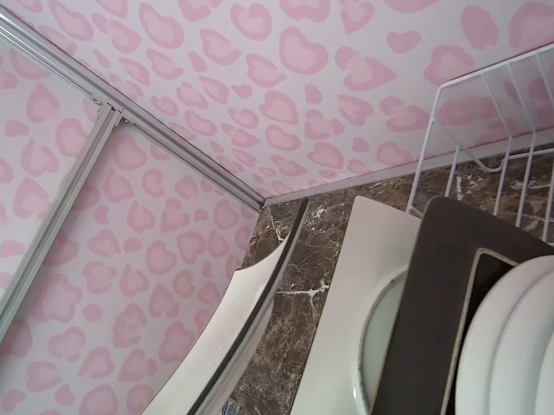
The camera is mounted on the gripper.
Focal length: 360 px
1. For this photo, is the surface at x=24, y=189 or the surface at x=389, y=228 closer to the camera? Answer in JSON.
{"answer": "surface at x=389, y=228"}
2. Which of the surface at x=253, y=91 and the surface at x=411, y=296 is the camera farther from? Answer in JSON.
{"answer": "surface at x=253, y=91"}
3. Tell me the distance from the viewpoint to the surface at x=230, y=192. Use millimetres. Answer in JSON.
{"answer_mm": 904}
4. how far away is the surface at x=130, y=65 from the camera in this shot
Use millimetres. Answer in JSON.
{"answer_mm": 658}
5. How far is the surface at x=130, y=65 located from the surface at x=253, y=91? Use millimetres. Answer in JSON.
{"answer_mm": 239}
